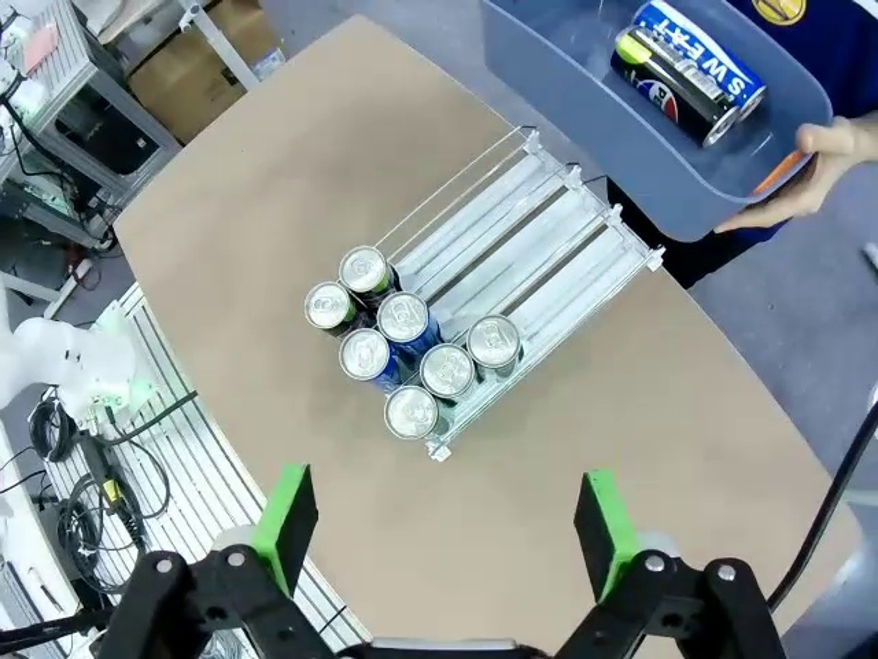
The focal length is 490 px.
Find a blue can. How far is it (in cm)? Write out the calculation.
Location: (366, 357)
Edges: (364, 380), (382, 335)
Size in the image = sqrt((382 - 364)**2 + (380 - 335)**2) = 48 px
Real size ~ 4.7 cm
Depth = focal length * real size / size in the image = 490 * 4.7 / 48 = 48.0 cm
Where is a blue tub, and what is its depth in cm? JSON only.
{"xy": [546, 47], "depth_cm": 31.1}
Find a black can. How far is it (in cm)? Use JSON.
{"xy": [666, 76], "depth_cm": 33.1}
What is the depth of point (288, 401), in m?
0.64
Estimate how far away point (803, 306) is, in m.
1.39
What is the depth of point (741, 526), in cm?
51.7
